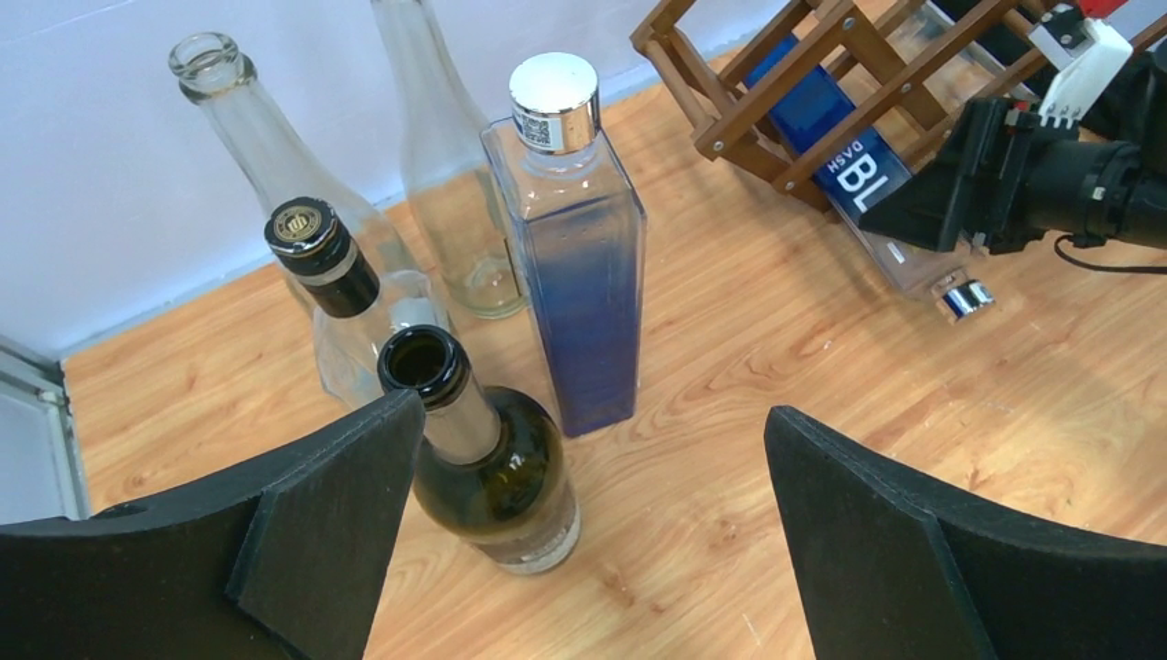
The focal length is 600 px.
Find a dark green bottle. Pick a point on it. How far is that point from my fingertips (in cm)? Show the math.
Where the fingertips would meet: at (591, 410), depth ≈ 14.9 cm
Dark green bottle: at (491, 484), depth ≈ 25.9 cm
Ahead = object depth − fingertip depth = 25.9 − 14.9 = 11.0 cm
Right of the fingertips ≈ -4.4 cm
Down from the fingertips ≈ 4.6 cm
Distance = √(ahead² + right² + down²) = √(11.0² + (-4.4)² + 4.6²) = 12.7 cm
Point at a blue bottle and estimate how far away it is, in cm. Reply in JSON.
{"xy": [573, 202], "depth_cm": 24.2}
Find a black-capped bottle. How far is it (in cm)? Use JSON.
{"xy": [370, 305], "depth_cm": 27.6}
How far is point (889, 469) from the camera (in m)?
0.099
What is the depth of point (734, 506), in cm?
44.6
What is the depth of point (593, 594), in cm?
42.1
